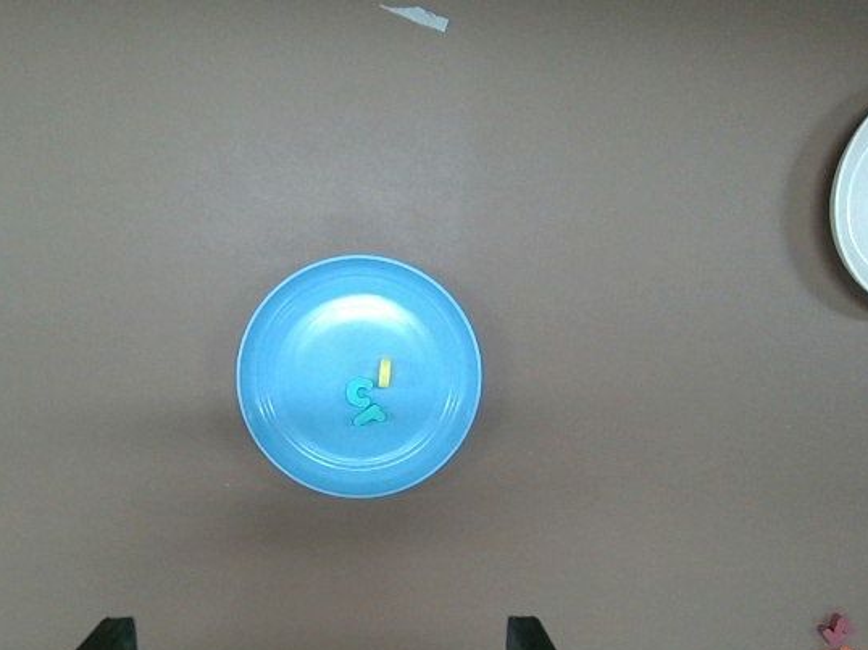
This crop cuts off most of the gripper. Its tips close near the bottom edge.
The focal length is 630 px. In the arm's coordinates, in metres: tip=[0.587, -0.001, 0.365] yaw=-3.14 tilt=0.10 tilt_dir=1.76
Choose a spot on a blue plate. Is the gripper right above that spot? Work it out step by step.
Blue plate: pixel (360, 371)
Spot straight below the gripper: (342, 389)
Gap right in the image ≈ 0.015 m
Gap up in the image ≈ 0.015 m
Image right, in the arm's axes = (cos(yaw), sin(yaw)) = (cos(-3.14), sin(-3.14)) = (-1.000, -0.002)
Image up, in the arm's axes = (-sin(yaw), cos(yaw)) = (0.002, -1.000)
Move = gap right · image right + gap up · image up = 0.015 · (-1.000, -0.002) + 0.015 · (0.002, -1.000) = (-0.015, -0.015) m
Goal = tip + move = (0.587, -0.001) + (-0.015, -0.015) = (0.572, -0.016) m
Distance to move = √((-0.015)² + (-0.015)²) = 0.021 m
Lined up (within 0.02 m)? 0.021 ≥ 0.02, so no
